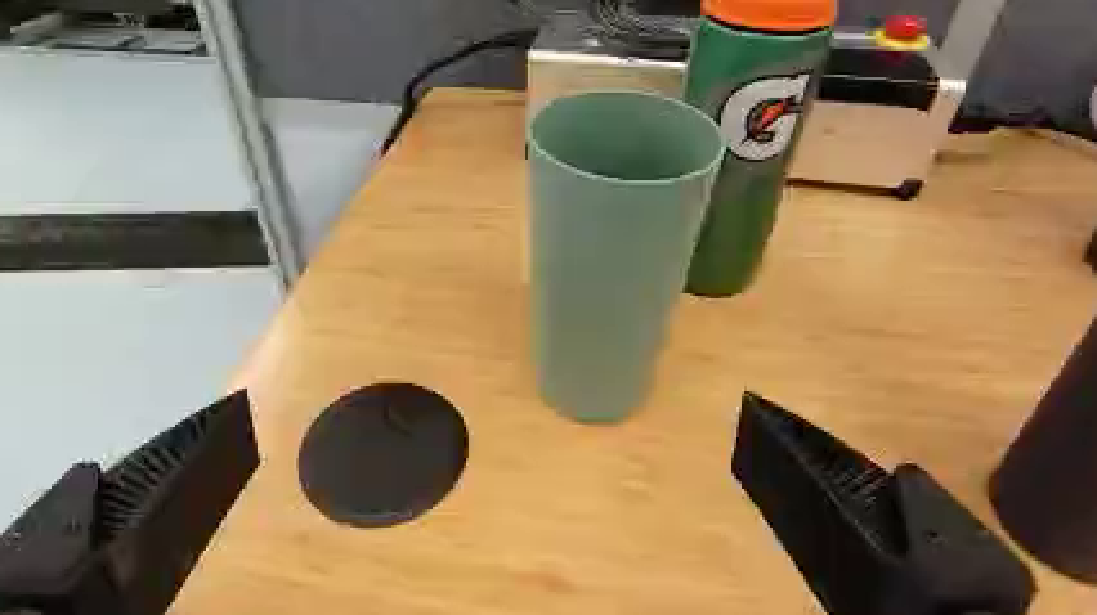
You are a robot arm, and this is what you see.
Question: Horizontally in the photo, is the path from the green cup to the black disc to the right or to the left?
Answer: left

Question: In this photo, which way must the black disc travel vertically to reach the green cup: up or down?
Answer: up

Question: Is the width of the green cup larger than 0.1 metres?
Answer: no

